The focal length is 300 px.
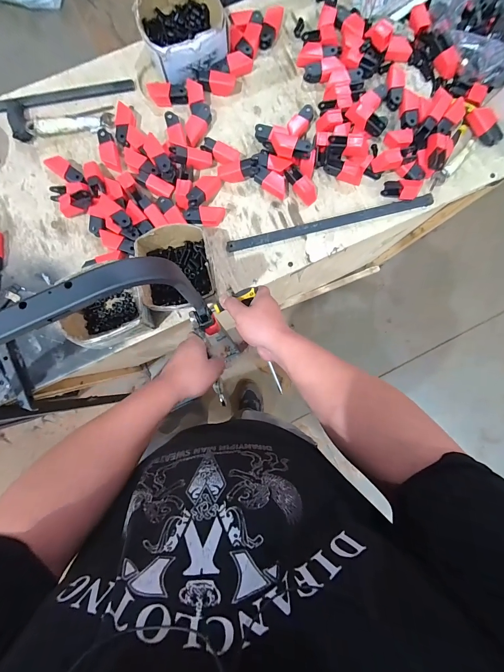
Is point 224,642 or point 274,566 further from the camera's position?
point 274,566

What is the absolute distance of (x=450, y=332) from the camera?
1.621 m

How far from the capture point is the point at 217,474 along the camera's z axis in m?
0.308

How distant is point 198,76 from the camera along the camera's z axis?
0.658m

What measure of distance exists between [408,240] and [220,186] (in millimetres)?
803

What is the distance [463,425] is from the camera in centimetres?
152.1

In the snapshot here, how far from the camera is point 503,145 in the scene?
0.697 m

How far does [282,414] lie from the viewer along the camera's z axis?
1.360 meters

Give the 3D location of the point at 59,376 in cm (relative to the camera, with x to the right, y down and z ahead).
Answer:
(-40.6, 8.5, 62.4)

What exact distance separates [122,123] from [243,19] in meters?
0.376

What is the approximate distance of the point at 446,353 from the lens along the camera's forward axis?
1.630 m

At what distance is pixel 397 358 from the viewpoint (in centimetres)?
153.2

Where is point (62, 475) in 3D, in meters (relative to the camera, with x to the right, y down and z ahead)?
(-0.200, 0.147, 0.314)

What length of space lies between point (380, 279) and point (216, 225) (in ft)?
3.613

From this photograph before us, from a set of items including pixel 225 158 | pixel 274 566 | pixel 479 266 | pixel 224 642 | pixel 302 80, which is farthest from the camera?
pixel 479 266

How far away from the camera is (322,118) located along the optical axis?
0.671 meters

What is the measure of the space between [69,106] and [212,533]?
89.1cm

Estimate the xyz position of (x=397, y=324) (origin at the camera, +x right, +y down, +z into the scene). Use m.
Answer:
(0.750, -0.058, 1.528)

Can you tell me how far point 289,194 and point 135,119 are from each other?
1.259ft

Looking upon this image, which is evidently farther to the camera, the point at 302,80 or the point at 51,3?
the point at 51,3

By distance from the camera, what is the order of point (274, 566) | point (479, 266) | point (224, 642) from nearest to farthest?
point (224, 642)
point (274, 566)
point (479, 266)

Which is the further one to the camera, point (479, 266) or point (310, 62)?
point (479, 266)

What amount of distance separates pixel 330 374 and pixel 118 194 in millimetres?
573
